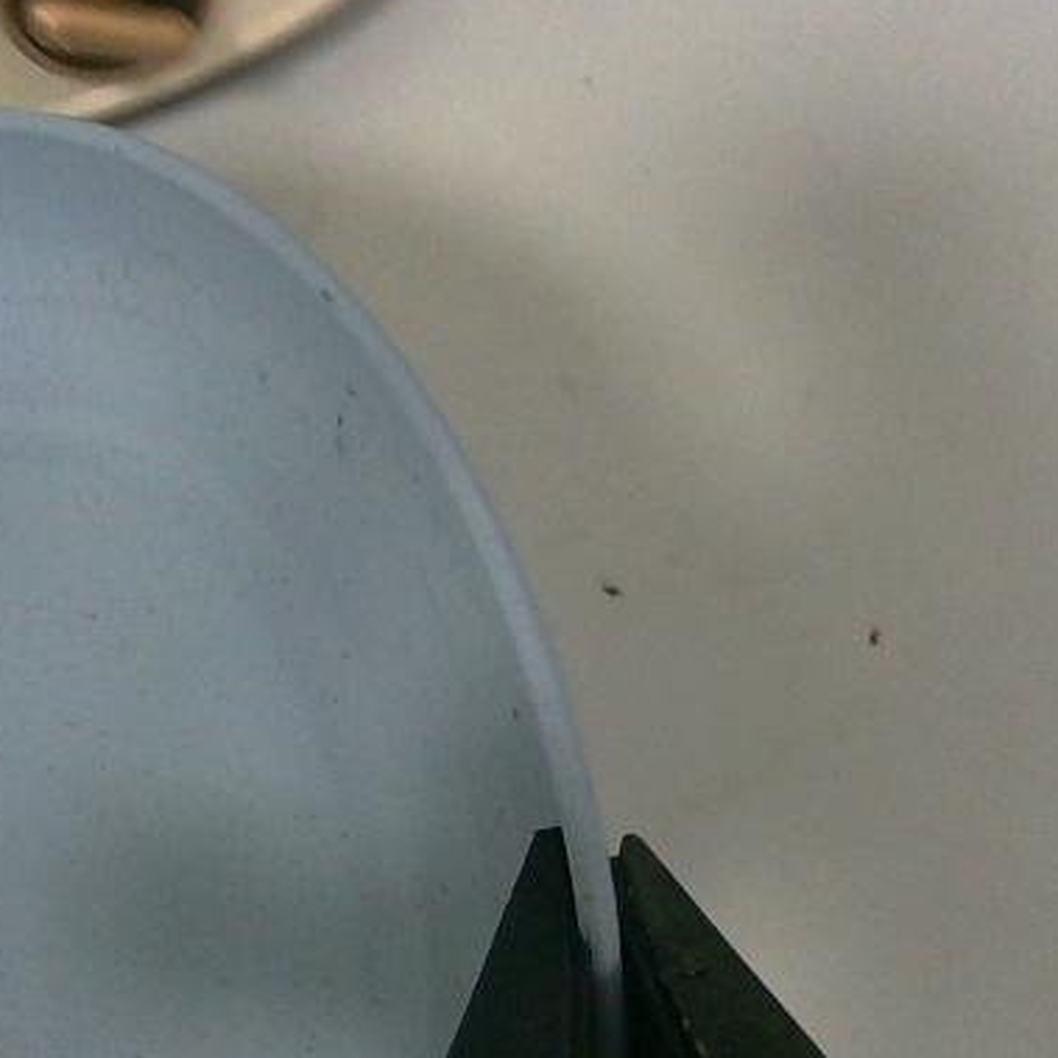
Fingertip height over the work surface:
8 cm
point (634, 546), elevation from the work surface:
0 cm
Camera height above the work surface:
19 cm
